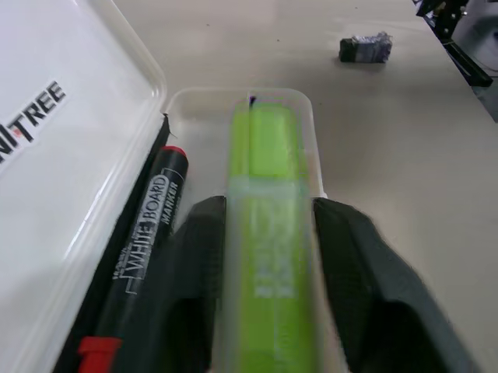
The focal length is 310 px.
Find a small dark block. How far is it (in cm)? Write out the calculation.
Location: (365, 48)
Endpoints: (340, 47), (391, 47)
Size in the image = 391 − 340 = 51 px
Actual size ≈ 4.1 cm
Distance from the camera = focal length × actual size ÷ size in the image = 310 × 4.1 ÷ 51 = 24.9 cm
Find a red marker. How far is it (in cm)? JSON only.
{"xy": [132, 264], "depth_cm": 10.9}
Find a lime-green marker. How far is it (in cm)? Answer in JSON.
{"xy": [268, 234], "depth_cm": 9.6}
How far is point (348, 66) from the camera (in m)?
0.255
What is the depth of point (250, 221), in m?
0.099
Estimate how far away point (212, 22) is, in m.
0.332
